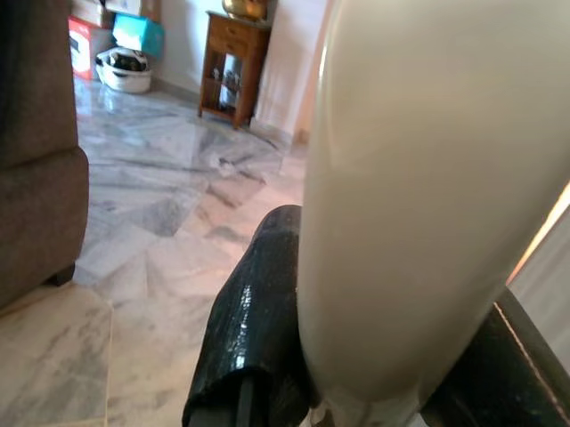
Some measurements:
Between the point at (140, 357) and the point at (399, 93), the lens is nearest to the point at (399, 93).
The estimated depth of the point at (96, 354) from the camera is 94.8 cm.
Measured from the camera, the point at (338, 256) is 6.4 cm away.
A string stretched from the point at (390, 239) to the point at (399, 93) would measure 2.4 cm.
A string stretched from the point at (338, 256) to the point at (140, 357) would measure 106.0 cm.
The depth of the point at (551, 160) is 5.8 cm.
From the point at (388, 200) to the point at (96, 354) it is 109.1 cm.
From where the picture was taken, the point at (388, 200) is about 6.1 cm away.
